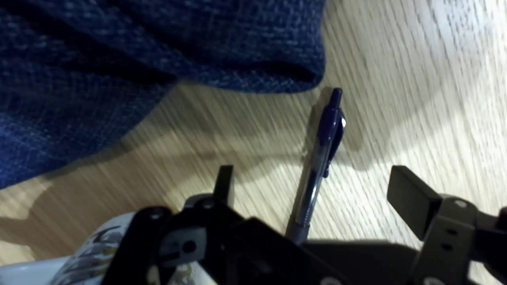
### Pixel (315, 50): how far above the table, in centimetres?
5.3 cm

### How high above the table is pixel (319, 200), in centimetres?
0.0 cm

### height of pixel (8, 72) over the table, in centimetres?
5.7 cm

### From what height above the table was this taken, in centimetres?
16.0 cm

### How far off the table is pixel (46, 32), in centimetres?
5.1 cm

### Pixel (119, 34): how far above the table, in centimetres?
6.7 cm

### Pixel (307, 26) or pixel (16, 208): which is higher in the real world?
pixel (307, 26)

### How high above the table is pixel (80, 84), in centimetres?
4.8 cm

